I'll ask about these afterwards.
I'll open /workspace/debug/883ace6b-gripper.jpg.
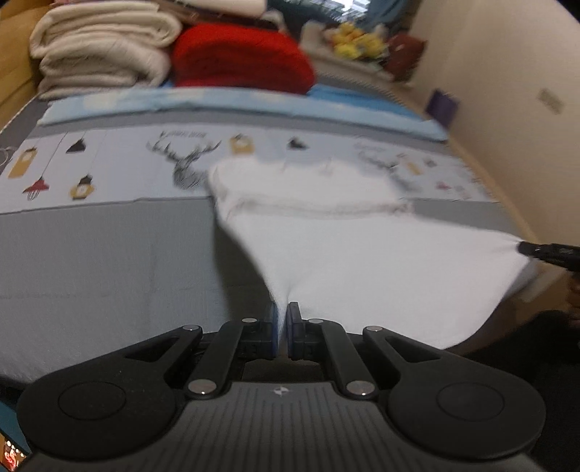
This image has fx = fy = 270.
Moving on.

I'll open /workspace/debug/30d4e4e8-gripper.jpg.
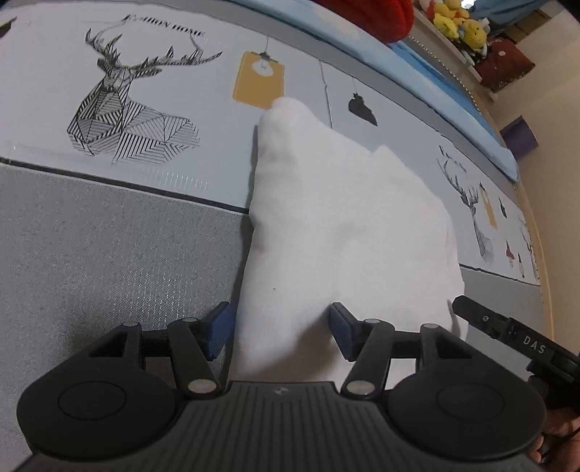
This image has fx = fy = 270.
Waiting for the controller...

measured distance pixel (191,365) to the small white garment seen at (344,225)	6.2 in
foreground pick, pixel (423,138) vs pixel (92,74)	pixel (92,74)
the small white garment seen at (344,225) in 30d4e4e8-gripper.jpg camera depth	7.9 in
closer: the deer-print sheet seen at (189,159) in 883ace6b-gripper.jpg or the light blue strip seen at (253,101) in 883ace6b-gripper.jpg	the deer-print sheet
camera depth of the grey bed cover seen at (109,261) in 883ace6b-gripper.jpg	14.5 in
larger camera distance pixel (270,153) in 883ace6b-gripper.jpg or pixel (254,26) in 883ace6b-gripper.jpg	pixel (254,26) in 883ace6b-gripper.jpg
